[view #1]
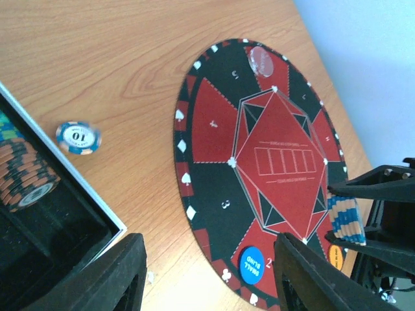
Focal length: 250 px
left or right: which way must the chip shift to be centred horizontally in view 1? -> right
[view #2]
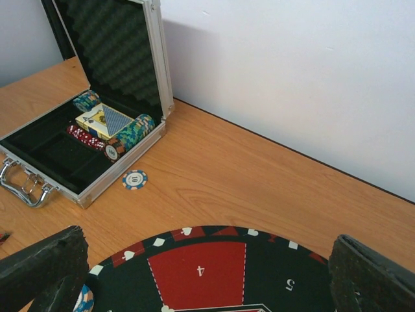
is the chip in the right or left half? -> left
